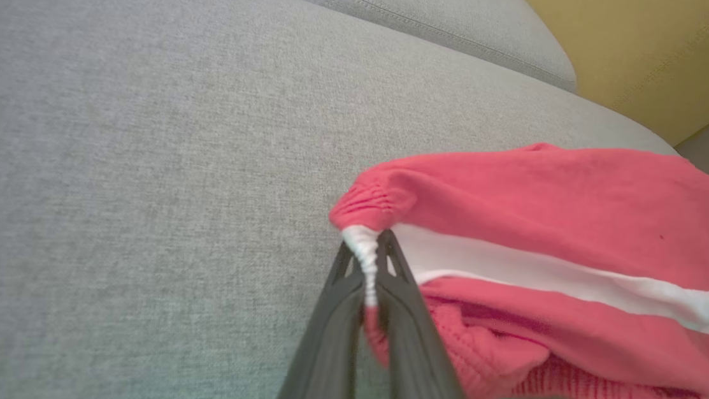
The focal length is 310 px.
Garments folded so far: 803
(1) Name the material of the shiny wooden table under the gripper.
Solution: It's not a wooden table; it's a grey fabric surface.
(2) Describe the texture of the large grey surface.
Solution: It has a fine woven texture with flecks of lighter and darker grey.
(3) Is point (295, 30) more than 50 cm from where the picture was taken?
Solution: No
(4) Estimate the extra distance from the camera to the yellow cushion at (650, 25) compared with point (404, 62). I need it in cm. Leave out the unit.
Solution: 27.3
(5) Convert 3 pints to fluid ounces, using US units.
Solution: 48 US fluid ounces
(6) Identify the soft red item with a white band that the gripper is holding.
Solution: It is a piece of fabric that looks like a garment.
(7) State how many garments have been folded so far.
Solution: 803 garments
